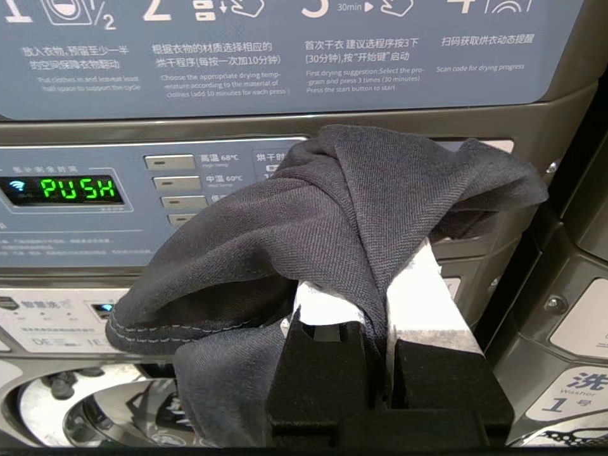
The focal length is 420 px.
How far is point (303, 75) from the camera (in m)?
0.20
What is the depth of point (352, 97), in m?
0.21
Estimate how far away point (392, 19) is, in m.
0.18
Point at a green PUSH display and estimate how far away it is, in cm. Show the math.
Pixel: (76, 189)
Opposite edges: (1, 191), (118, 189)
Size in the image = √((118 - 1)² + (191 - 189)²) = 117 px
Physical size ≈ 6.9 cm
Distance from the camera = focal length · physical size / size in the image = 420 · 6.9 / 117 = 24.8 cm
